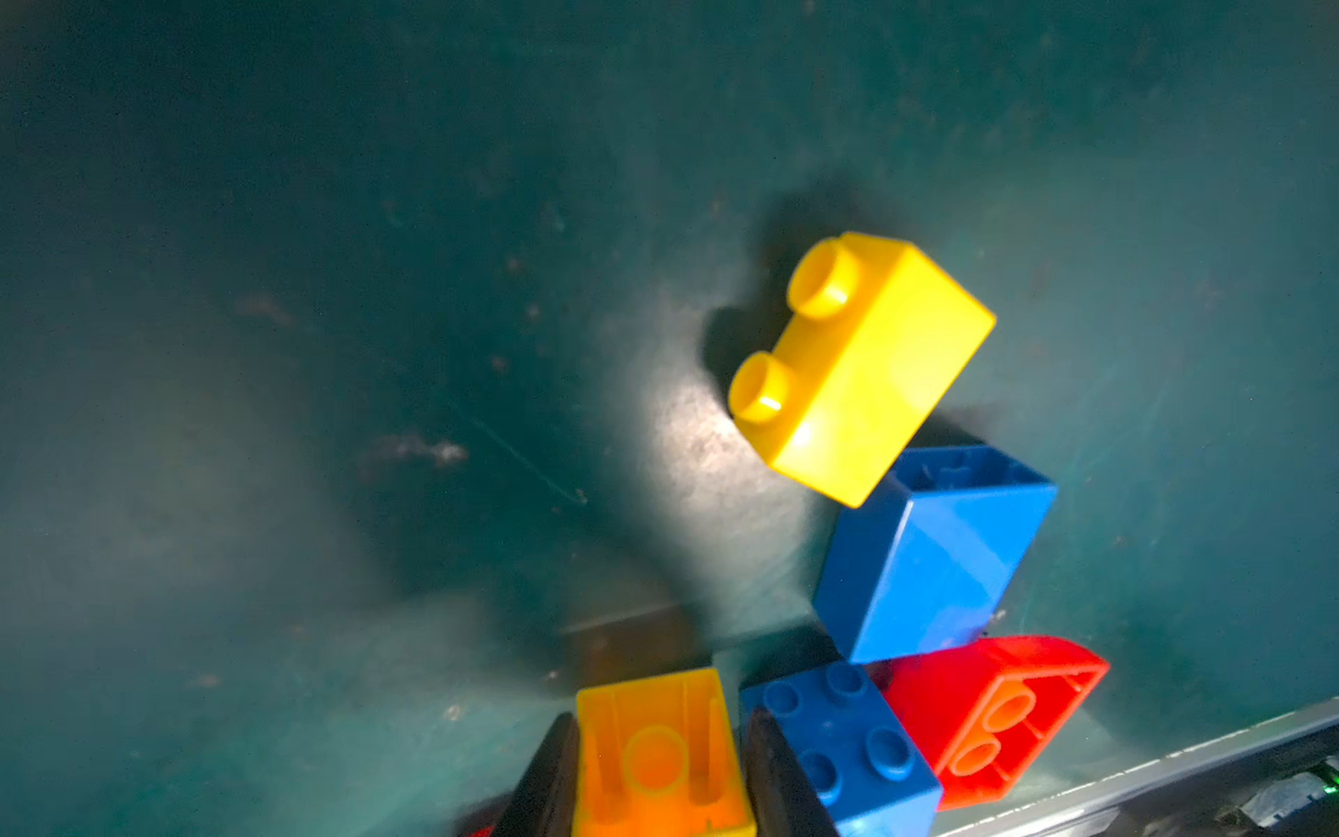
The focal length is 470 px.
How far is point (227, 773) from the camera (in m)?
0.094
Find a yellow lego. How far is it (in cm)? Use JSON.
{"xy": [834, 399], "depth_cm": 6.4}
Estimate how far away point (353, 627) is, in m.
0.084
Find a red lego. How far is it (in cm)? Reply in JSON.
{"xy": [983, 702], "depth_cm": 9.8}
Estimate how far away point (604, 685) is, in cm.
10.6
